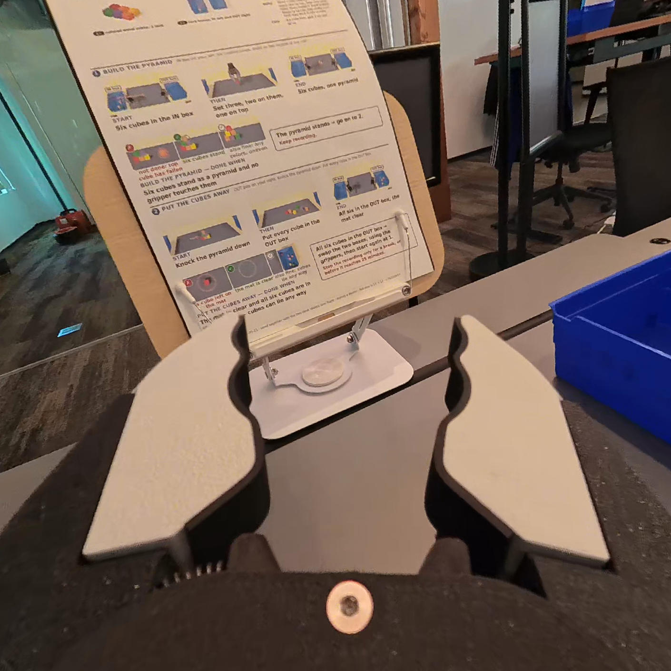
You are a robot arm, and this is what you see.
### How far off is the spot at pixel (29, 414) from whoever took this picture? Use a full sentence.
The spot at pixel (29, 414) is at a depth of 2.05 meters.

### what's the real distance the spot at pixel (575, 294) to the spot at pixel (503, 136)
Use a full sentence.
Going straight from the spot at pixel (575, 294) to the spot at pixel (503, 136) covers 1.71 meters.

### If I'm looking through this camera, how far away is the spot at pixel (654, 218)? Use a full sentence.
Relative to the camera, the spot at pixel (654, 218) sits at a depth of 1.04 meters.

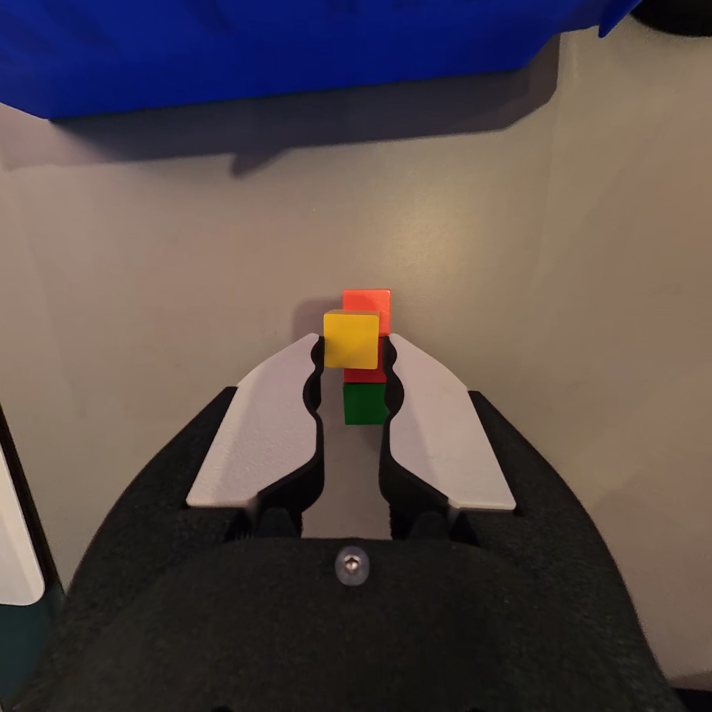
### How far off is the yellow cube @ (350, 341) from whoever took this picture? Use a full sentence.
The yellow cube @ (350, 341) is at a depth of 0.13 meters.

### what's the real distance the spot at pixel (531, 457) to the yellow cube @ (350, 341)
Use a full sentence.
Going straight from the spot at pixel (531, 457) to the yellow cube @ (350, 341) covers 0.08 meters.

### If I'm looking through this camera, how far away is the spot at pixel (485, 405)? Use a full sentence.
Relative to the camera, the spot at pixel (485, 405) sits at a depth of 0.09 meters.

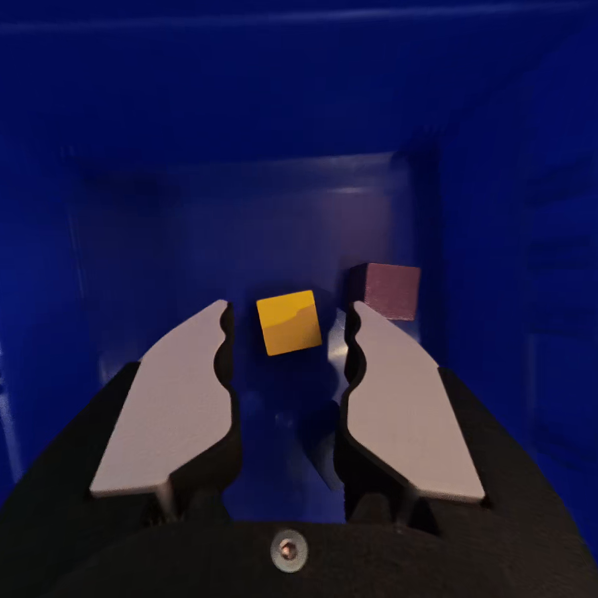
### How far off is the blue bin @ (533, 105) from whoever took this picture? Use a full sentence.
The blue bin @ (533, 105) is at a depth of 0.12 meters.

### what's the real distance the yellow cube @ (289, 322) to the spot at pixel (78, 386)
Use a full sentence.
Going straight from the yellow cube @ (289, 322) to the spot at pixel (78, 386) covers 0.10 meters.

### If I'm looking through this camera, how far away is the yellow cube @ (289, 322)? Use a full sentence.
Relative to the camera, the yellow cube @ (289, 322) sits at a depth of 0.14 meters.

